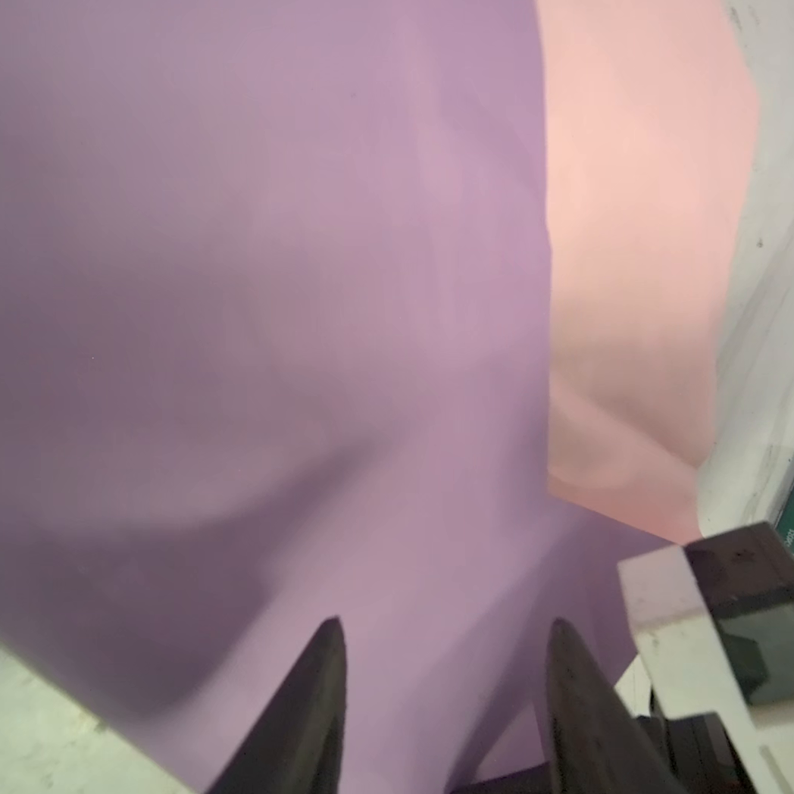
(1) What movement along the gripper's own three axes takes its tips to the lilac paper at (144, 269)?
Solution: 2.6 inches left / 2.1 inches up / 1.8 inches forward
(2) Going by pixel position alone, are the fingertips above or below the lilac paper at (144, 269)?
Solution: below
